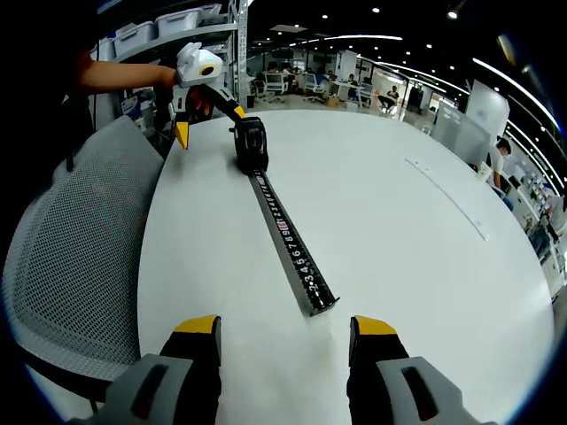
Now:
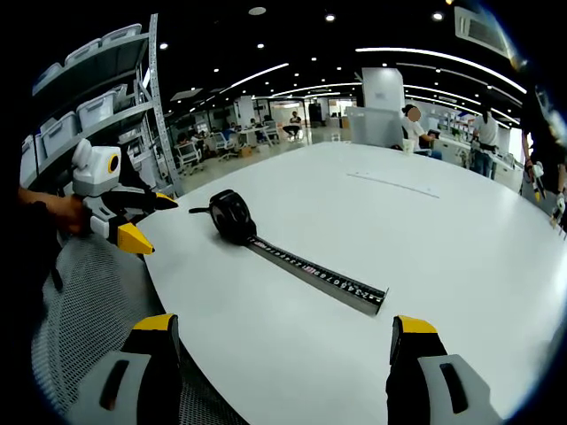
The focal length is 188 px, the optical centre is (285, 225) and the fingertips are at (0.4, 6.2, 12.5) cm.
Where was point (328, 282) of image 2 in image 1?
[288, 248]
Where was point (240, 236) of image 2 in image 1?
[248, 165]
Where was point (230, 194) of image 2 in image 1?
[255, 121]
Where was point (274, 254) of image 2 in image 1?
[264, 194]
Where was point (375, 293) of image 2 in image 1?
[324, 292]
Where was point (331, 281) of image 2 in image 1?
[292, 249]
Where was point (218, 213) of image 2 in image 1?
[236, 136]
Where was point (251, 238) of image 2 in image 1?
[257, 171]
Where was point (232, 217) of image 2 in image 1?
[245, 143]
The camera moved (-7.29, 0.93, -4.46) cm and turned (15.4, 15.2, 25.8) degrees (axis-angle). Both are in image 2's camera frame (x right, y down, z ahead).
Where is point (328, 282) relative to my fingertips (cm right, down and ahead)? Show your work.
Match in image 1: (288, 248)
Lens distortion: small
With the camera's turn undone = (288, 248) rotated by (-15.4, -15.2, -25.8) degrees = (260, 310)
Parallax in x = 260 - 328 = -68 px
Pixels from centre = 260 - 285 = -25 px
Depth = (focal length * move right - pixels from centre * move ahead) / parallax = (188 * (-7.29) - (-25) * (-4.46)) / (-68) = (-1370.52 - 111.5) / (-68) = -1482.02 / (-68) = 21.8 cm
Right of the camera ≈ 5.2 cm
Down from the camera ≈ 6.9 cm
Offset = (right, down, depth) - fingertips = (5.2, 6.9, 21.8) - (0.4, 6.2, 12.5) = (4.8, 0.7, 9.3) cm
Is that point where the fingertips would close? no
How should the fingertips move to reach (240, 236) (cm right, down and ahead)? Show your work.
Match in image 1: (248, 165)
Lens distortion: small
With the camera's turn undone = (248, 165) rotated by (-15.4, -15.2, -25.8) degrees = (182, 248)
Parallax in x = 182 - 240 = -58 px
Pixels from centre = 182 - 285 = -103 px
Depth = (focal length * move right - pixels from centre * move ahead) / parallax = (188 * (-7.29) - (-103) * (-4.46)) / (-58) = (-1370.52 - 459.38) / (-58) = -1829.9 / (-58) = 31.6 cm
Right of the camera ≈ -7.8 cm
Down from the camera ≈ 1.9 cm
Offset = (right, down, depth) - fingertips = (-7.8, 1.9, 31.6) - (0.4, 6.2, 12.5) = (-8.2, -4.3, 19.1) cm
Is that point where the fingertips would close? no
